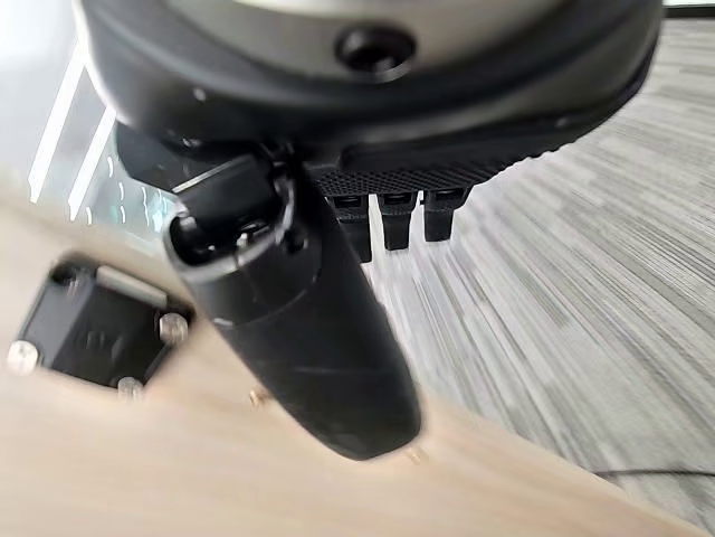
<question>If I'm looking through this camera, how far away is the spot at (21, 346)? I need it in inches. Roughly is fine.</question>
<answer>3 inches.</answer>
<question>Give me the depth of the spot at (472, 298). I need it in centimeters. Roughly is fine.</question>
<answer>103 centimeters.</answer>
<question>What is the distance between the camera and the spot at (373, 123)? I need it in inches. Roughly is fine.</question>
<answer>2 inches.</answer>
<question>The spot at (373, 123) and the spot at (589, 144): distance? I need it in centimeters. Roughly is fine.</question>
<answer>116 centimeters.</answer>
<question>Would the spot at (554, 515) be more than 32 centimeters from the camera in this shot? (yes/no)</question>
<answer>No.</answer>
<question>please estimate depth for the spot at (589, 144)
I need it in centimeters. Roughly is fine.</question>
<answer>95 centimeters.</answer>
